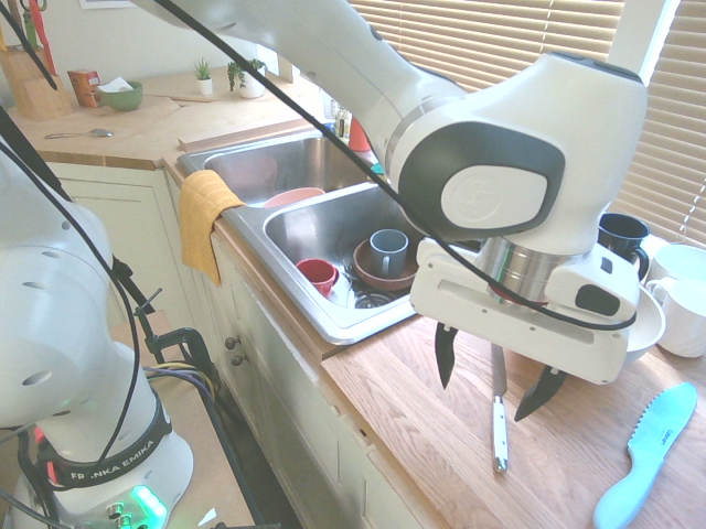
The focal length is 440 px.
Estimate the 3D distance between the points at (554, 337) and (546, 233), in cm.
11.3
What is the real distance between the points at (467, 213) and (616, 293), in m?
0.144
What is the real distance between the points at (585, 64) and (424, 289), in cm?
23.4
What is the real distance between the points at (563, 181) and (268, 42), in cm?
22.9
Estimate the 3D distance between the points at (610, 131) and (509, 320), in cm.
18.4
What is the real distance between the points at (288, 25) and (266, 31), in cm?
2.0
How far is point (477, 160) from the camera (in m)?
0.271
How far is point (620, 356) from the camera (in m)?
0.359
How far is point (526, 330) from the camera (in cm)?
39.9
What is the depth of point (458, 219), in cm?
29.5
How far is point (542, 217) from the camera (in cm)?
30.2
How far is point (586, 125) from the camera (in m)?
0.281
